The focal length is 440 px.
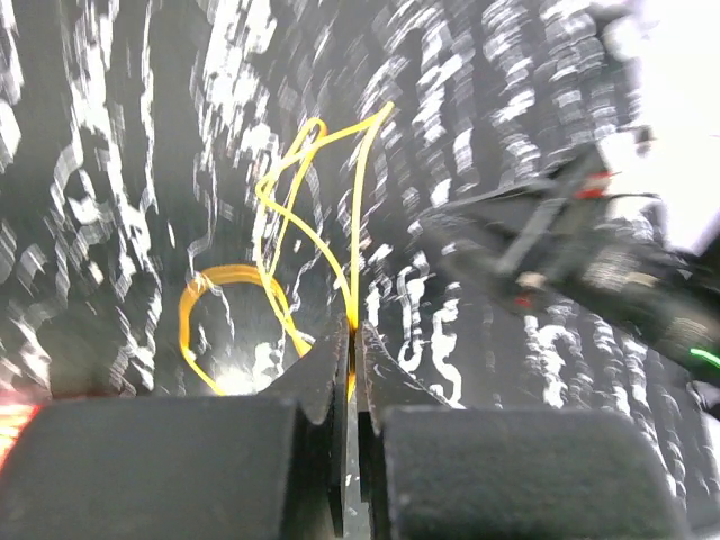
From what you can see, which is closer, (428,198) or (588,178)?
(588,178)

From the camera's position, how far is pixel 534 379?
46.4 cm

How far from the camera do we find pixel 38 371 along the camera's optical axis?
293mm

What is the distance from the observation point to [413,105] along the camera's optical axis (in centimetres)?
47.5

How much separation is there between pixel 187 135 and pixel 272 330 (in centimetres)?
17.9

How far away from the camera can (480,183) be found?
0.491 metres

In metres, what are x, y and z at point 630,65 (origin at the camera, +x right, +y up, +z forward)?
(0.417, 0.324, 0.673)

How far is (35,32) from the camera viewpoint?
337mm

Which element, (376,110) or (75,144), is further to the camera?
(376,110)

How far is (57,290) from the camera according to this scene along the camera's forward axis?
12.09 inches

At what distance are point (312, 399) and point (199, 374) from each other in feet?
0.929

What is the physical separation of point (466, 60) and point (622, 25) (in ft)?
1.039

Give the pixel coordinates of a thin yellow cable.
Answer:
[358,203]

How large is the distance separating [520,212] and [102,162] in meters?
0.313

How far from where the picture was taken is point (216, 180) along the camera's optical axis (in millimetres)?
370

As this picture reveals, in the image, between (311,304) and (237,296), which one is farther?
(311,304)

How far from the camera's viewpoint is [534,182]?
29.0 centimetres

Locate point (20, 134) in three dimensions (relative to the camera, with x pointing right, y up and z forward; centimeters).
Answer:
(-25.0, 10.2, 31.8)
